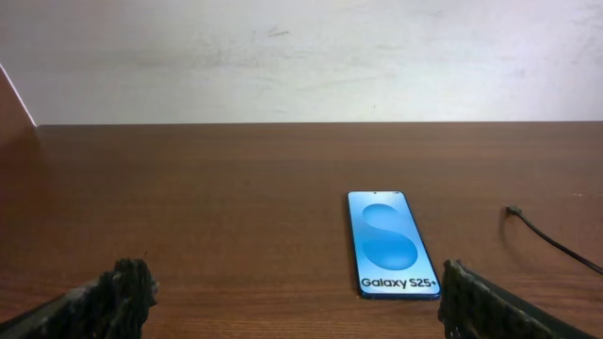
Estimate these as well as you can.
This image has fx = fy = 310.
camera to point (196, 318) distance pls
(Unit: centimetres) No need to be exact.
Maybe 27 cm.
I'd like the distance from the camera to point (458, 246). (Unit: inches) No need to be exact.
Roughly 13 in from the viewpoint.
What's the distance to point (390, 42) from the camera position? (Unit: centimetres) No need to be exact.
Roughly 54 cm from the viewpoint.
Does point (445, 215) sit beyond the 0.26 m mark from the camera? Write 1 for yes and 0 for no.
1
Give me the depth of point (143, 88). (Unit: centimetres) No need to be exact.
Roughly 59 cm from the viewpoint.
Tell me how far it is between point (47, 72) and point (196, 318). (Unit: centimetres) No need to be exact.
About 60 cm.
